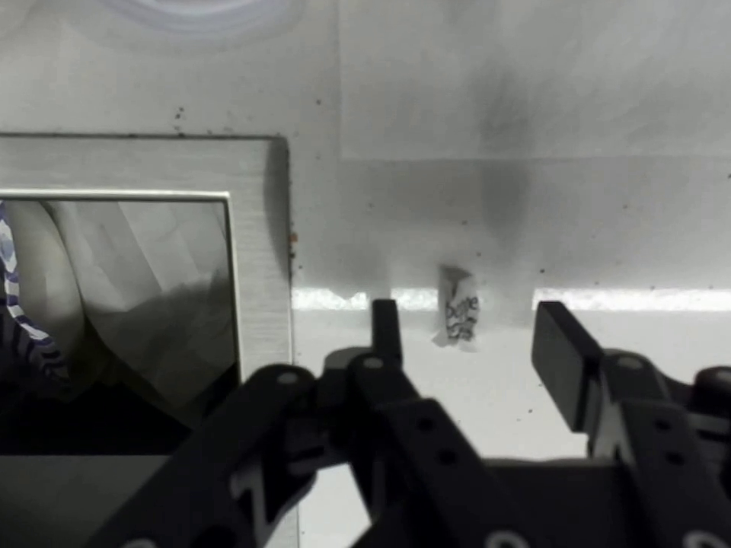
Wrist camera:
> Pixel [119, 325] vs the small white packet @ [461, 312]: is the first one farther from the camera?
Yes
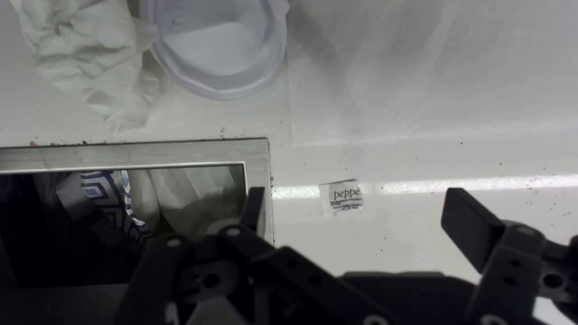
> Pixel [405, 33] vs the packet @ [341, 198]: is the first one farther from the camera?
No
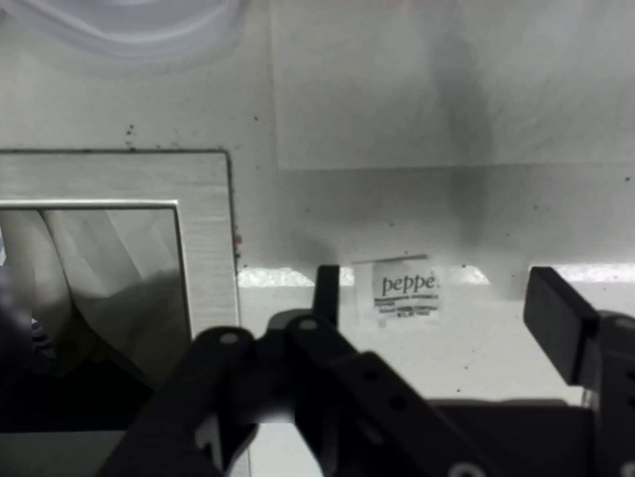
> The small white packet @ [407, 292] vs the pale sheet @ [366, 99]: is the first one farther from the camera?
Yes
